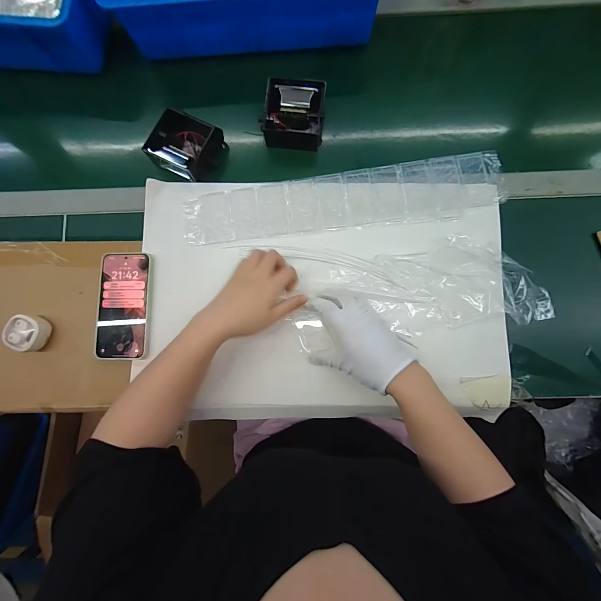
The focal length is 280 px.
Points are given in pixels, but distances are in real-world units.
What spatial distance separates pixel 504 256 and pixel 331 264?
0.26m

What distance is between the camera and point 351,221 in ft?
1.43

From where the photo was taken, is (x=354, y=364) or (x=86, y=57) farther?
(x=86, y=57)

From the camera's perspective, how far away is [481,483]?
0.29m

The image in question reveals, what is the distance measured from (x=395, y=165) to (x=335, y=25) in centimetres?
25.1

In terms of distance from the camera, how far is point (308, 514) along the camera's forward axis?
0.27m

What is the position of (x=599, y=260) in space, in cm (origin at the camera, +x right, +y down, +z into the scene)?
(44.5, -6.0, 42.1)

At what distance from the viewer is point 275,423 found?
1.685ft

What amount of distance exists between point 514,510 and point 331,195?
44.4 cm

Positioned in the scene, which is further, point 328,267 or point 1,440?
point 1,440

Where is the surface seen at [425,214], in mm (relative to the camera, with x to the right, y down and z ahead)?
(193, -132, 436)

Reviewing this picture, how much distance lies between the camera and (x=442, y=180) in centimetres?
44.0

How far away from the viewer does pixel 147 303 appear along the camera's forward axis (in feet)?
1.38

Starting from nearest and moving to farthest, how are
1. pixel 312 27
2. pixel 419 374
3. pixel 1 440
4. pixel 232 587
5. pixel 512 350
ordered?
pixel 232 587
pixel 419 374
pixel 512 350
pixel 312 27
pixel 1 440

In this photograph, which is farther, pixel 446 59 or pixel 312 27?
pixel 446 59

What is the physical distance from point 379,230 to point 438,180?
0.402 ft

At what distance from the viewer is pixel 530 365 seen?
41.2 cm

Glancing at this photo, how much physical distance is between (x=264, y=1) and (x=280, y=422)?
0.67m

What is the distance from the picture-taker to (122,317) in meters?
0.42

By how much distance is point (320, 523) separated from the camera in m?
0.26

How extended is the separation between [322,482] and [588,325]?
443 mm

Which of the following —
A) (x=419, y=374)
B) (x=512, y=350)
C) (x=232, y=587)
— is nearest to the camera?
(x=232, y=587)

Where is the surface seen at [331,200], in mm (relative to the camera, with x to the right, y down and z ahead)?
(49, -155, 440)
